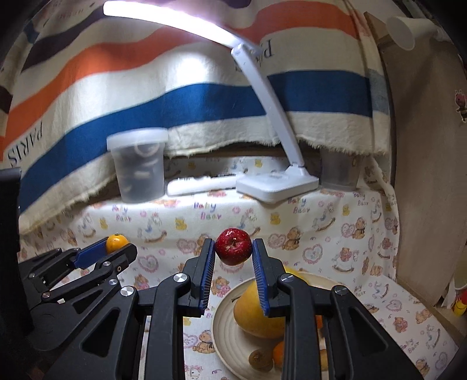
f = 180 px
> Which of the white desk lamp and the small red apple seen at (233,246) is the camera farther from?
The white desk lamp is the farther one.
> Which is farther out, the large yellow apple seen at (254,313) or the striped cloth?
The striped cloth, it's more distant.
> The grey cup or the cream plate: which one is nearer the camera?
The cream plate is closer.
> Measure how far the striped cloth seen at (174,111) and the grey cup seen at (340,172) are from each other. Give it in cm.
Approximately 29.6 cm.
